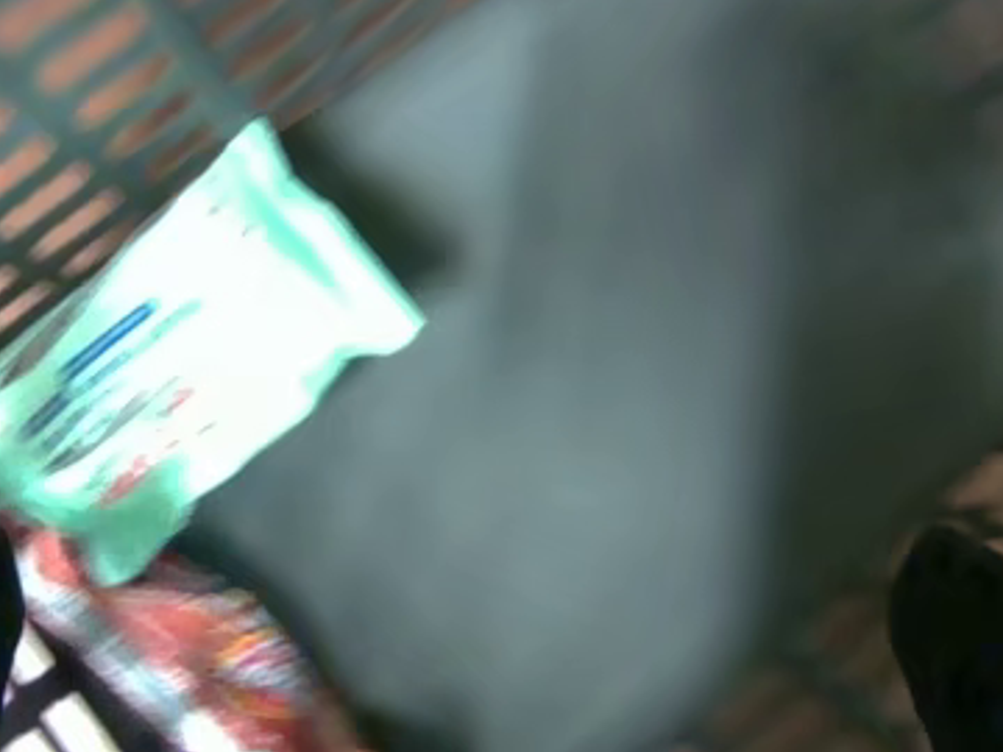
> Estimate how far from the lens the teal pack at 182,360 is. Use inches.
roughly 10.0in
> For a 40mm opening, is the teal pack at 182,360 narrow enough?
nope
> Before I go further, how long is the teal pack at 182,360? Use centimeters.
roughly 12.3cm
